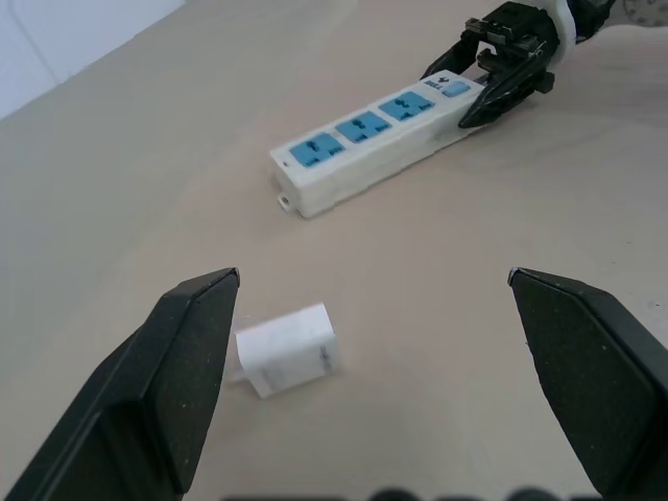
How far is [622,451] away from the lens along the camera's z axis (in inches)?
2.50

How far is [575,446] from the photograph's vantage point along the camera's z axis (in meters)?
0.076

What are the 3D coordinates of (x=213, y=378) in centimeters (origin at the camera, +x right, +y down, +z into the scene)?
(-2.4, 2.5, 8.3)

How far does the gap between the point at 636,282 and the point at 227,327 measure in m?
0.220

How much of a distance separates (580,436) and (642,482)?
1.3 cm

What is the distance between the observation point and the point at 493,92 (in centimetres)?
29.5

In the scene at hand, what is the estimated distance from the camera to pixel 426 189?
293mm

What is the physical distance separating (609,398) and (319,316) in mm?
137

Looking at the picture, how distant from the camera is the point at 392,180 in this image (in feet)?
1.008

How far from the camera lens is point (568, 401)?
0.078 meters

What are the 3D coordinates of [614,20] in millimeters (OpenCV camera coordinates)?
(208, -173, 302)

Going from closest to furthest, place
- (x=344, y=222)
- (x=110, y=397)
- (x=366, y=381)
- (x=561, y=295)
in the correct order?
1. (x=110, y=397)
2. (x=561, y=295)
3. (x=366, y=381)
4. (x=344, y=222)

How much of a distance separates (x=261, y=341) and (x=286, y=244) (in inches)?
4.06

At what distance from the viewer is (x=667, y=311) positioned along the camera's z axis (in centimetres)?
20.0

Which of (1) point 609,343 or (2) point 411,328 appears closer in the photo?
(1) point 609,343

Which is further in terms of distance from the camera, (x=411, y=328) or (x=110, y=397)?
(x=411, y=328)

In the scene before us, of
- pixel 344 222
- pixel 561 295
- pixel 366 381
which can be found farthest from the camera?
pixel 344 222

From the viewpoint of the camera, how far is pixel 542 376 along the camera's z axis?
8.8 centimetres

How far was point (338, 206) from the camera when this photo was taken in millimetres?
299

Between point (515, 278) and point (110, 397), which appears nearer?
point (110, 397)

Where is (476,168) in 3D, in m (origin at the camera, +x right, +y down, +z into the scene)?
(0.103, -0.061, 0.298)

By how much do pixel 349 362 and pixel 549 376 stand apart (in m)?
0.137

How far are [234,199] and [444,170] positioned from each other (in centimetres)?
16.3
